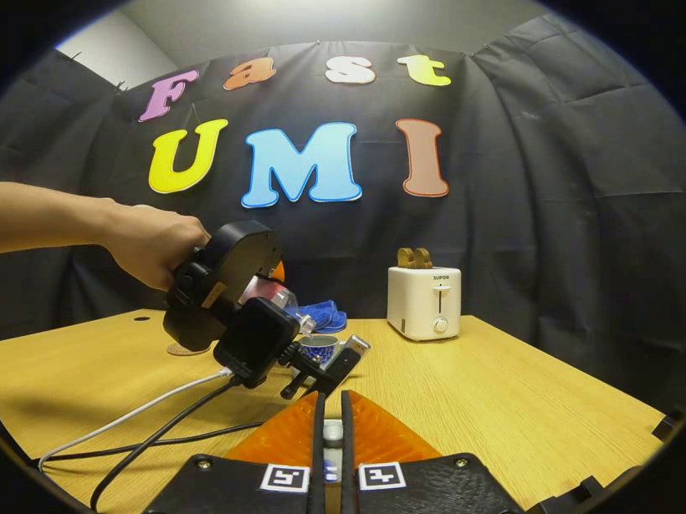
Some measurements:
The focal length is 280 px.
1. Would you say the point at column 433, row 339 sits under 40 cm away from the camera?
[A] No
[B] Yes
[A]
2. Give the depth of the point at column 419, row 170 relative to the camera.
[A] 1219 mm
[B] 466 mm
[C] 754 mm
[C]
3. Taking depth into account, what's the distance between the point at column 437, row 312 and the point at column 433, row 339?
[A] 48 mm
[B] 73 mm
[B]
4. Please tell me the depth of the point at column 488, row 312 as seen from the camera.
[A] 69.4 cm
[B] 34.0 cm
[A]
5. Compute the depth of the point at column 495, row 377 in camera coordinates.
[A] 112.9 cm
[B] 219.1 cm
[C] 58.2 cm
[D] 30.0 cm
[D]
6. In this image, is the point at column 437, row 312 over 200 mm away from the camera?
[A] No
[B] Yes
[B]
